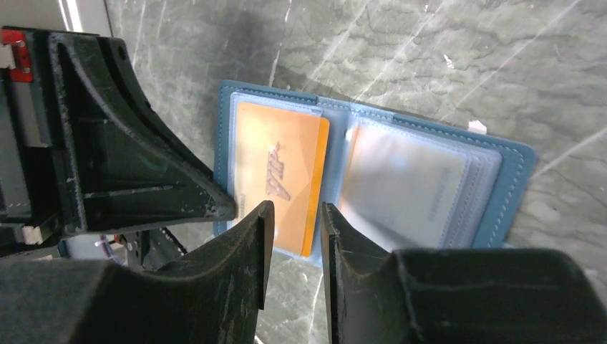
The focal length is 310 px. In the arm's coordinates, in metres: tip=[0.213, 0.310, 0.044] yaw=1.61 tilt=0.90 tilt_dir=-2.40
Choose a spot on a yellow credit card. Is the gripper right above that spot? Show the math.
Yellow credit card: at (281, 135)
Spot straight below the gripper: (331, 195)
Offset right in the picture ≈ -0.025 m
Offset up in the picture ≈ 0.031 m
Picture right, in the arm's axes = (cos(yaw), sin(yaw)) = (cos(1.61), sin(1.61)) = (-0.039, 0.999)
Picture up, in the arm's axes = (-sin(yaw), cos(yaw)) = (-0.999, -0.039)
Move = offset right × picture right + offset up × picture up = -0.025 × (-0.039, 0.999) + 0.031 × (-0.999, -0.039) = (-0.030, -0.026) m
Goal = tip + move = (0.213, 0.310) + (-0.030, -0.026) = (0.183, 0.284) m
Length of the move = √((-0.030)² + (-0.026)²) = 0.040 m
Lined up (within 0.02 m)? 0.040 ≥ 0.02, so no
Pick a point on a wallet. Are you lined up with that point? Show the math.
Wallet: at (422, 180)
Spot straight below the gripper: (331, 195)
Offset right in the picture ≈ 0.048 m
Offset up in the picture ≈ 0.015 m
Picture right, in the arm's axes = (cos(yaw), sin(yaw)) = (cos(1.61), sin(1.61)) = (-0.039, 0.999)
Picture up, in the arm's axes = (-sin(yaw), cos(yaw)) = (-0.999, -0.039)
Move = offset right × picture right + offset up × picture up = 0.048 × (-0.039, 0.999) + 0.015 × (-0.999, -0.039) = (-0.017, 0.047) m
Goal = tip + move = (0.213, 0.310) + (-0.017, 0.047) = (0.196, 0.357) m
Length of the move = √((-0.017)² + 0.047²) = 0.050 m
Lined up (within 0.02 m)? 0.050 ≥ 0.02, so no
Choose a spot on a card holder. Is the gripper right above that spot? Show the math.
Card holder: at (500, 159)
Spot straight below the gripper: (331, 195)
Offset right in the picture ≈ 0.076 m
Offset up in the picture ≈ 0.028 m
Picture right, in the arm's axes = (cos(yaw), sin(yaw)) = (cos(1.61), sin(1.61)) = (-0.039, 0.999)
Picture up, in the arm's axes = (-sin(yaw), cos(yaw)) = (-0.999, -0.039)
Move = offset right × picture right + offset up × picture up = 0.076 × (-0.039, 0.999) + 0.028 × (-0.999, -0.039) = (-0.031, 0.075) m
Goal = tip + move = (0.213, 0.310) + (-0.031, 0.075) = (0.182, 0.385) m
Length of the move = √((-0.031)² + 0.075²) = 0.081 m
Lined up (within 0.02 m)? 0.081 ≥ 0.02, so no
